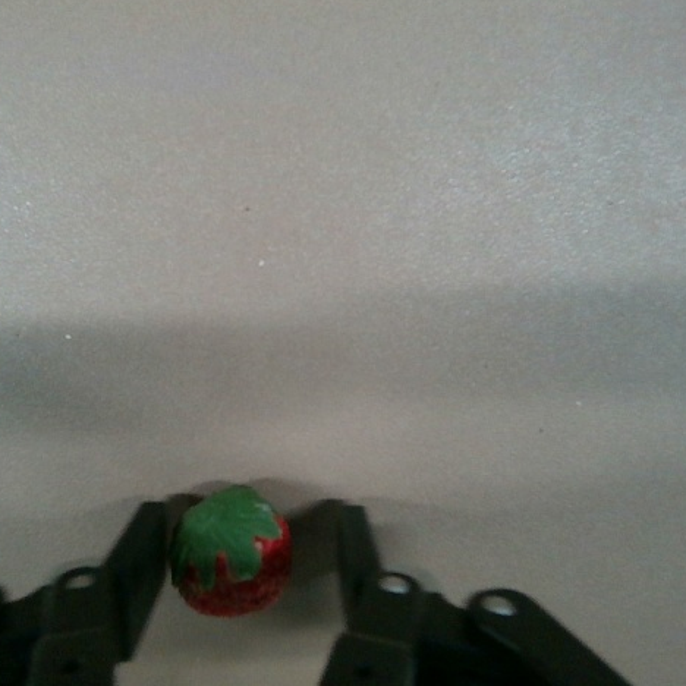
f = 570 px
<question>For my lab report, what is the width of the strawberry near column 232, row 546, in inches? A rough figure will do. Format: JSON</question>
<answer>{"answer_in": 1}</answer>
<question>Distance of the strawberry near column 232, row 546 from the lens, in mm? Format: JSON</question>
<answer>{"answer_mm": 133}</answer>
